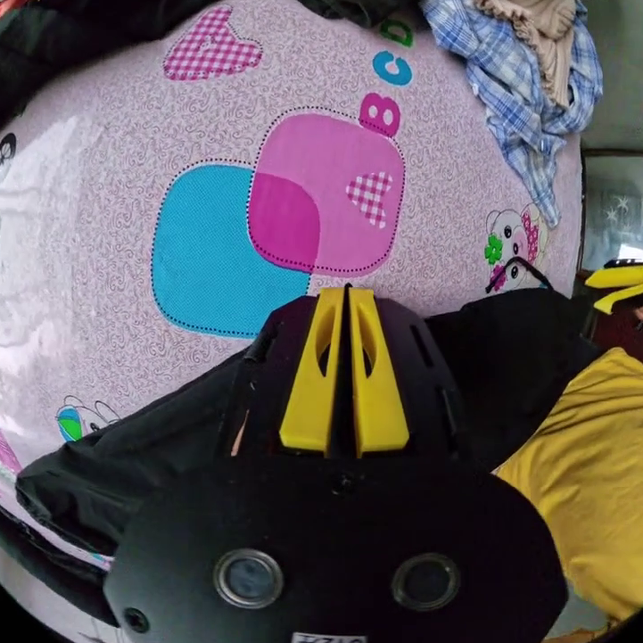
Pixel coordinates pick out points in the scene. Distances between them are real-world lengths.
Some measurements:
dist the spot at (137, 346) to the spot at (392, 90)? Roughly is fine.

14 in

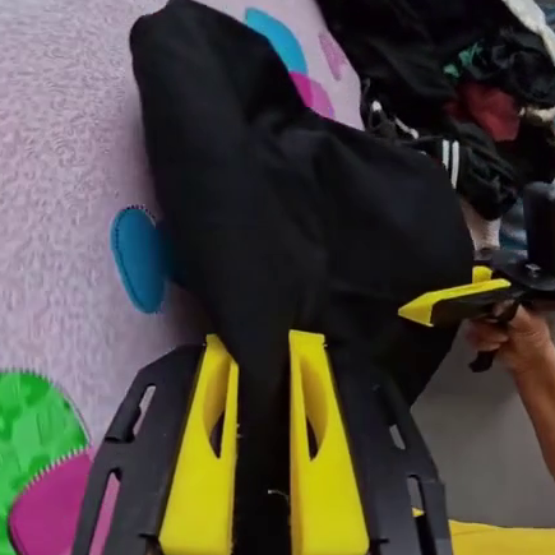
dist the spot at (3, 230) to the spot at (40, 503)? Roughly is fine.

7 in

